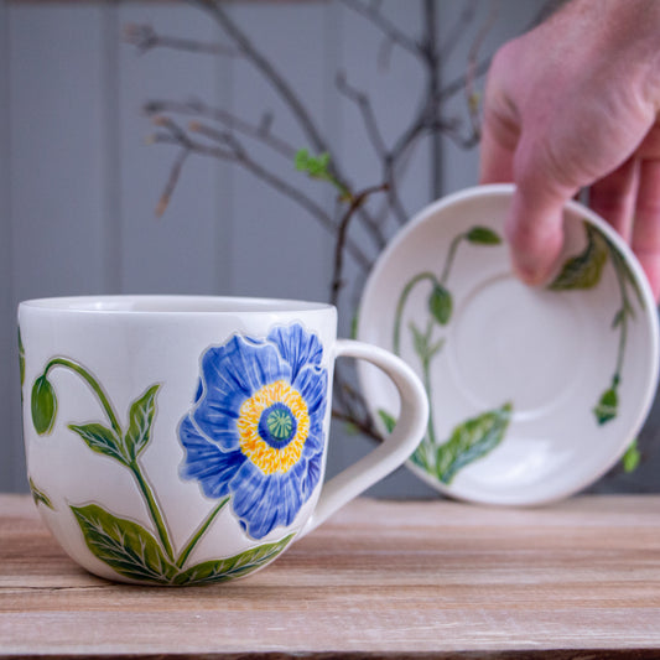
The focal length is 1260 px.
**Using depth, how far is the white ceramic mug at pixel column 190, row 430 from the mug rim at pixel column 172, row 303?
A: 2 centimetres
B: 4 centimetres
C: 8 centimetres**
C

**How far does the white saucer at pixel column 512, row 351 lie from the point of view of this shot?
A: 51 centimetres
B: 86 centimetres**
A

**how far away is the mug rim at pixel column 172, row 303 from the camera in this shot
A: 185 centimetres
B: 44 centimetres
C: 90 centimetres**
B

